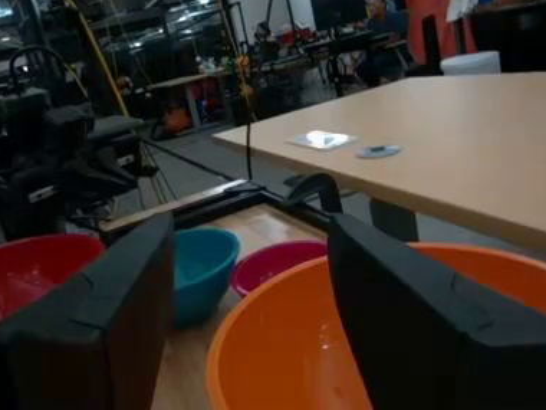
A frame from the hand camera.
(1) How big a vertical shift, in the gripper's frame, aims the gripper at the orange bowl at [296, 341]?
a) up by 194 mm
b) down by 194 mm
Solution: b) down by 194 mm
(2) Which way, and how far, should the hand shift sideways to be centered on the orange bowl at [296, 341]?
a) right by 56 mm
b) left by 56 mm
Solution: a) right by 56 mm
(3) Determine if the end effector, advanced 100 mm along its pointing direction, would still be short of the orange bowl at [296, 341].
a) Yes
b) No
Solution: a) Yes
